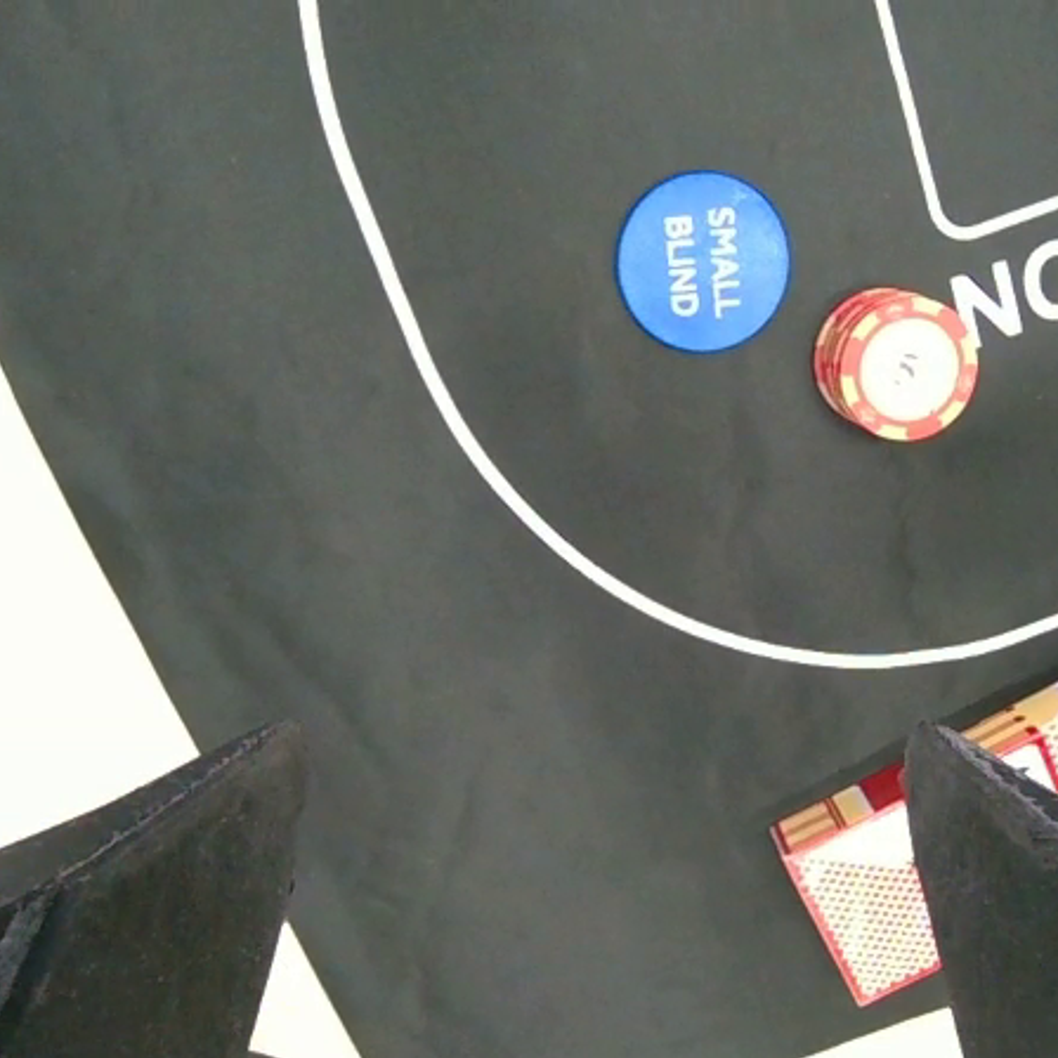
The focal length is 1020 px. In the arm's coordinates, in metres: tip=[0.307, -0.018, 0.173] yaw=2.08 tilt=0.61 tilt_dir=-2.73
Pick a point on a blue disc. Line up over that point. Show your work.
Blue disc: at (704, 246)
Spot straight below the gripper: (589, 531)
Error right in the picture ~ 0.032 m
Error up in the picture ~ 0.083 m
Picture right, in the arm's axes = (cos(yaw), sin(yaw)) = (cos(2.08), sin(2.08)) = (-0.487, 0.873)
Picture up, in the arm's axes = (-sin(yaw), cos(yaw)) = (-0.873, -0.487)
Move = error right * picture right + error up * picture up = 0.032 * (-0.487, 0.873) + 0.083 * (-0.873, -0.487) = (-0.088, -0.012) m
Target = tip + move = (0.307, -0.018) + (-0.088, -0.012) = (0.219, -0.030) m
Distance to move = sqrt((-0.088)**2 + (-0.012)**2) = 0.089 m
Lined up before moving (within 0.02 m)? 0.089 >= 0.02, so no
